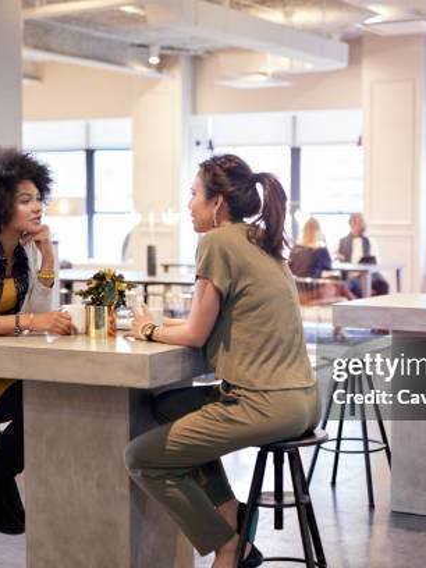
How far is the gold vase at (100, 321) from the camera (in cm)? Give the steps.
Opposite edges: (100, 305), (100, 338)
Physical size: about 10.4 cm
Size in pixels = 338 - 305 = 33 px
Focal length: about 1100 px
Depth = focal length * physical size / size in pixels = 1100 * 10.4 / 33 = 346.7 cm
